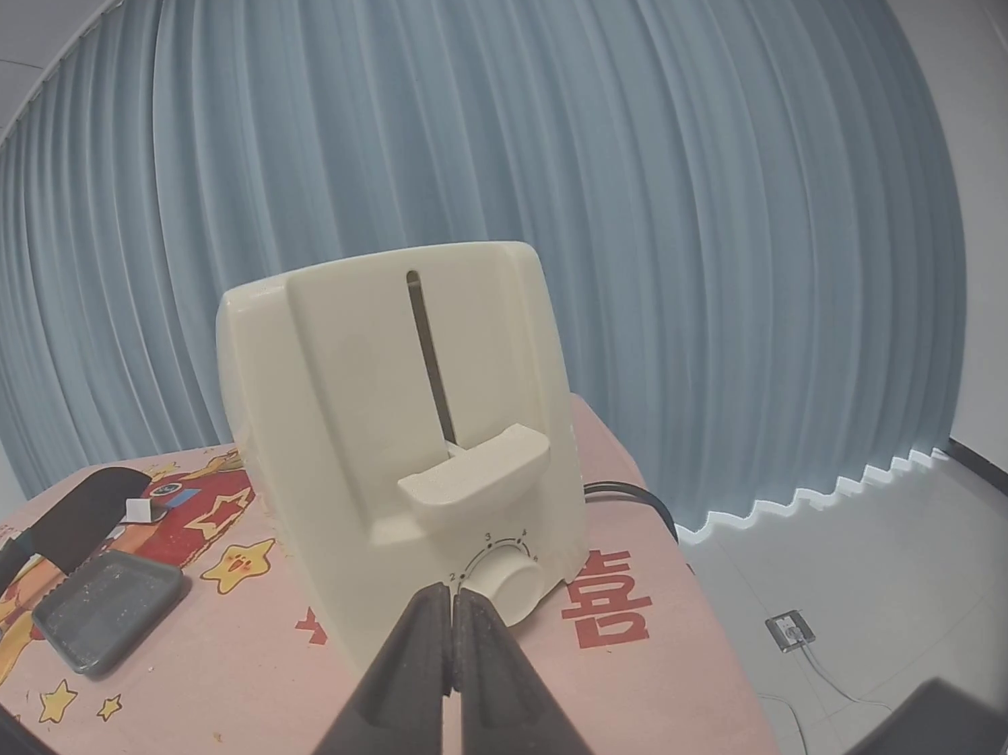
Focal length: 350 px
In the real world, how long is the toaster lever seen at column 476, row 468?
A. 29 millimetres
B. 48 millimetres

B

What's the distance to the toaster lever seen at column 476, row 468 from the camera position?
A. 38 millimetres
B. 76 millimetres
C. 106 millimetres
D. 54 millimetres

C

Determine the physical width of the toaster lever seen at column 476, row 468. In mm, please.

22 millimetres

